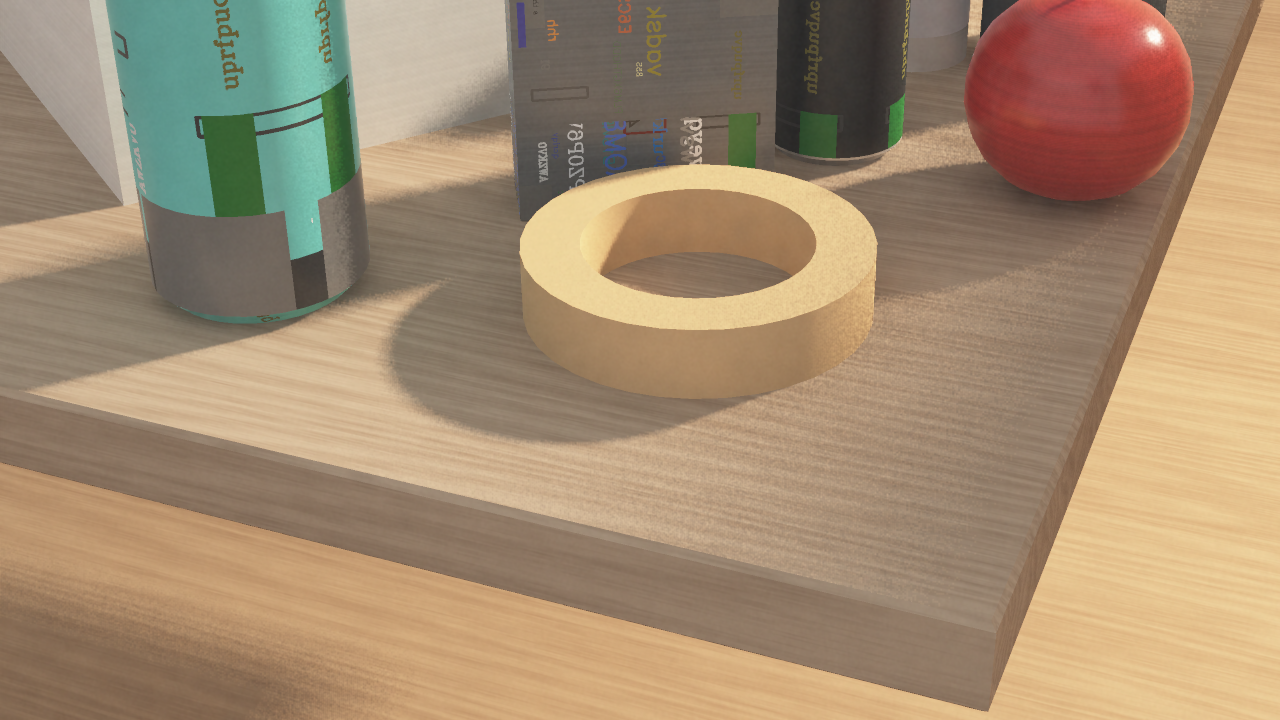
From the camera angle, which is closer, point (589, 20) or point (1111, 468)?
point (589, 20)

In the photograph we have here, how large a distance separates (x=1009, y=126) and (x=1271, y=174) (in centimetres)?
170.1

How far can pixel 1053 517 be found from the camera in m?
0.550

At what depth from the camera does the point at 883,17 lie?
0.689m

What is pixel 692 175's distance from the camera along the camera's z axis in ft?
2.158

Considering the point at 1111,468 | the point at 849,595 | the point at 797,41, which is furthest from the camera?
the point at 1111,468

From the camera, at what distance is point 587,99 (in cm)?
66.1

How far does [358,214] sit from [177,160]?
65 millimetres

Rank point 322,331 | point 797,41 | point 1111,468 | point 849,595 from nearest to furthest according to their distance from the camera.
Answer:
point 849,595 < point 322,331 < point 797,41 < point 1111,468

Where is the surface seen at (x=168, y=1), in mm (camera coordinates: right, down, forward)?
(-138, -105, 561)

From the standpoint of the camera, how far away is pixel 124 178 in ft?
2.276

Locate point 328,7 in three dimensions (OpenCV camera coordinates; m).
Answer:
(-0.095, -0.107, 0.585)

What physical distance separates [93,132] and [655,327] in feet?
0.856

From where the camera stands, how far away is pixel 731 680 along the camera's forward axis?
1486mm

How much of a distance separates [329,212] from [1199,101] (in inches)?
14.21

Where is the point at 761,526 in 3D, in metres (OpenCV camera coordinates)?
(0.033, 0.045, 0.523)

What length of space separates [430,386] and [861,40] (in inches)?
8.45

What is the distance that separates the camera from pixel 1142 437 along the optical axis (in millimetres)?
1769

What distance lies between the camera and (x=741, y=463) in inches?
21.64

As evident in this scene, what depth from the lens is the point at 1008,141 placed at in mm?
662

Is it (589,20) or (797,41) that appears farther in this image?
(797,41)

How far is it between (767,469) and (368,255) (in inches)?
6.82

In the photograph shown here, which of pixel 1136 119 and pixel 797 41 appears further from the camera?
pixel 797 41
